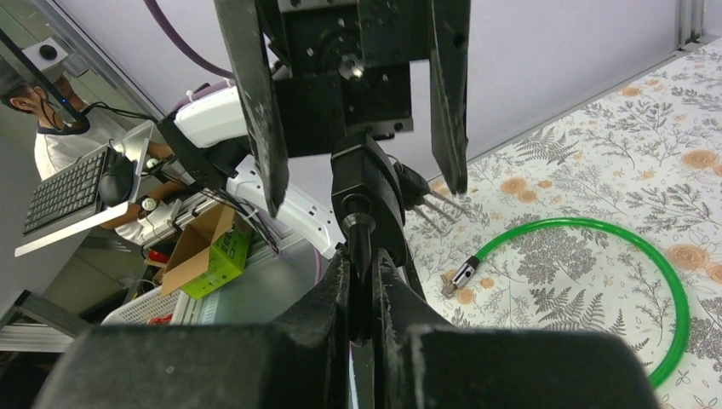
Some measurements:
Between the surface at (328, 237) and the surface at (314, 114), the nearer to the camera turns out to be the surface at (314, 114).
Between the surface at (310, 233) and the surface at (569, 72), the nearer to the camera turns out to be the surface at (310, 233).
Between the surface at (443, 83) and the surface at (566, 187), the nearer to the camera turns out to be the surface at (443, 83).
In this image, the depth of the surface at (154, 110) is roughly 0.708 m.
The real-world distance between the surface at (314, 114) and the surface at (569, 72) is approximately 0.775 m.
The actual distance between the surface at (328, 237) and the surface at (566, 187) is close to 0.413 m.
